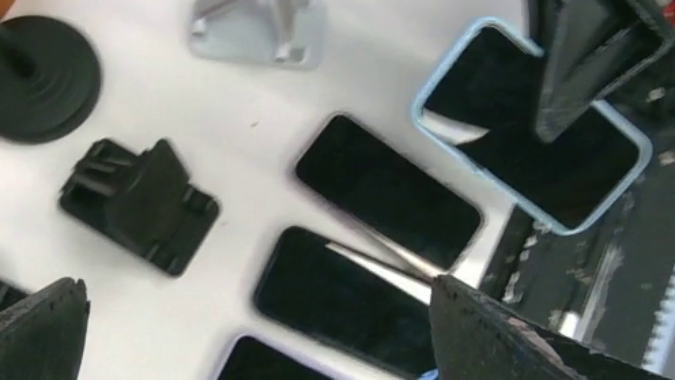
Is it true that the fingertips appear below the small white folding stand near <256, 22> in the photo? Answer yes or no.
yes
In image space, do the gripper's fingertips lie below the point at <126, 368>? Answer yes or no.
no
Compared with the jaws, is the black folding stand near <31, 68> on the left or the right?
left
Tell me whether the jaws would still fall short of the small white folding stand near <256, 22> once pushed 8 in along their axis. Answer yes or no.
yes
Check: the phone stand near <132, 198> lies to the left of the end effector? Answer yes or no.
yes
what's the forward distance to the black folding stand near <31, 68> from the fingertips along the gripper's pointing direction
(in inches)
12.1 in
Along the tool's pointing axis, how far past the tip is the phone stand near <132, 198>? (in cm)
16.3 cm
